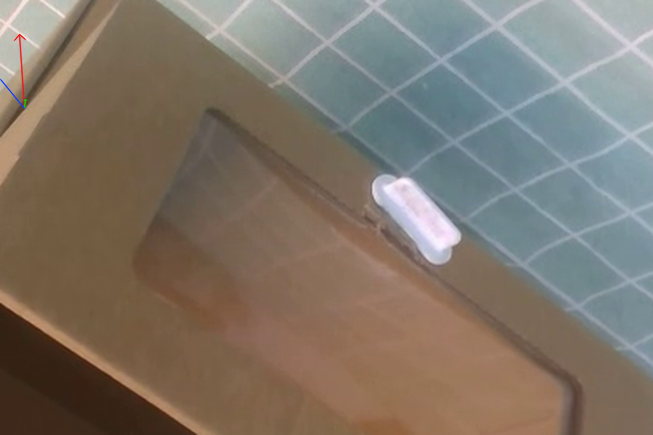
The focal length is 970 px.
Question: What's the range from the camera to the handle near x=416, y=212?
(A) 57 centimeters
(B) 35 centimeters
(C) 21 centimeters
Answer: B

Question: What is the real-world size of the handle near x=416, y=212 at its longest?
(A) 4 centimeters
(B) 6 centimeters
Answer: A

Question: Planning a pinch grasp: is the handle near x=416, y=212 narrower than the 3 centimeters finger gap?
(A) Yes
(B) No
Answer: A

